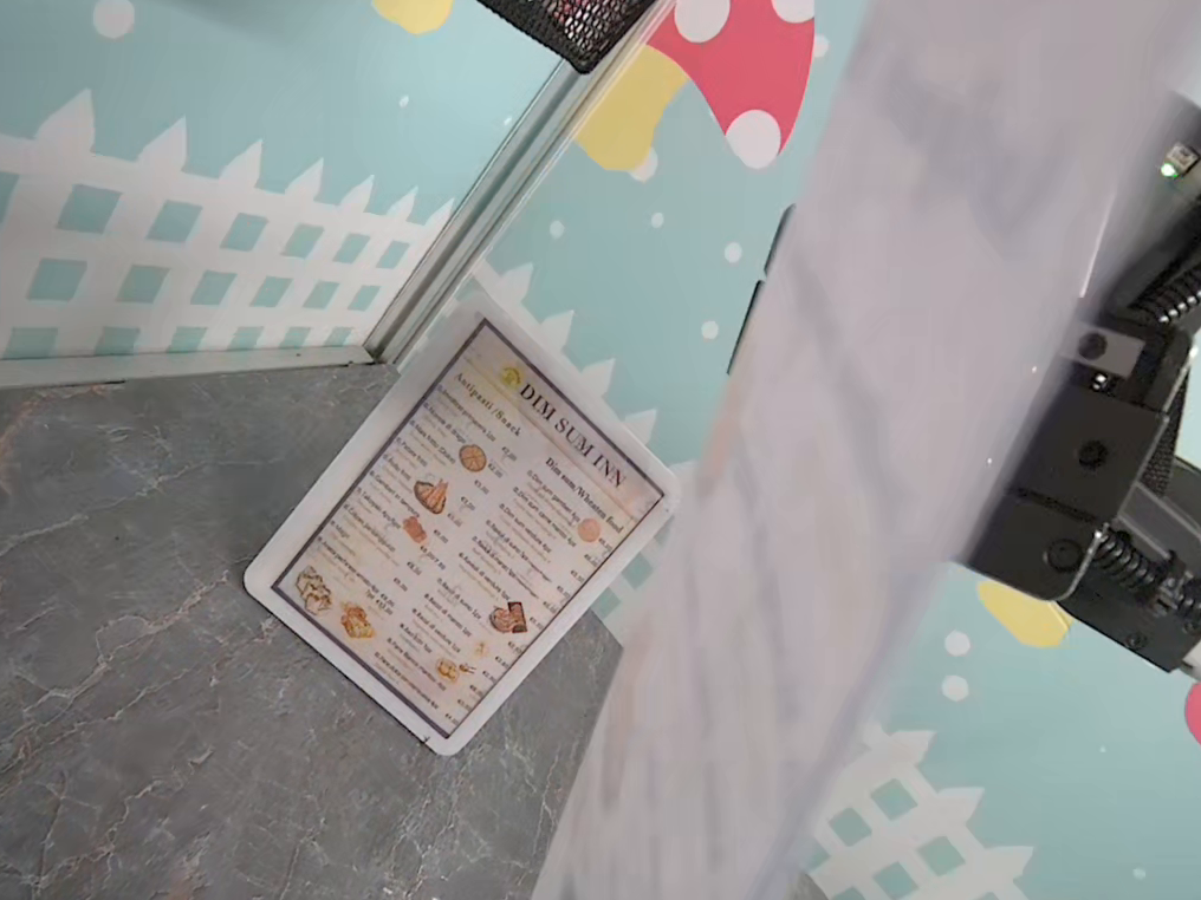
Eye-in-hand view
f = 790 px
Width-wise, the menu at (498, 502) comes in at 138mm.
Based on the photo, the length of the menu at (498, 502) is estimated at 195mm.
